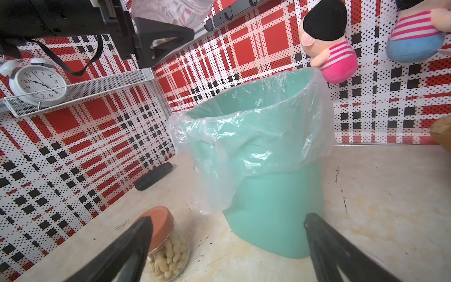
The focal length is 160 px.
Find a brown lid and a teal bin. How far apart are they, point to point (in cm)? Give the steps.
Brown lid: at (160, 214), depth ~ 30.3 cm
Teal bin: at (257, 137), depth ~ 18.1 cm
Offset in the image plane ~ 21.4 cm
Depth offset = 30.3 - 18.1 = 12.2 cm
Distance = sqrt(offset in the image plane**2 + depth offset**2) = sqrt(21.4**2 + 12.2**2) = 24.6 cm
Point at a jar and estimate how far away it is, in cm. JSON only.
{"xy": [168, 256], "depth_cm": 29.0}
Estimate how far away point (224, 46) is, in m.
0.586
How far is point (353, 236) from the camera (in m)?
0.273
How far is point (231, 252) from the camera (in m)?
0.319
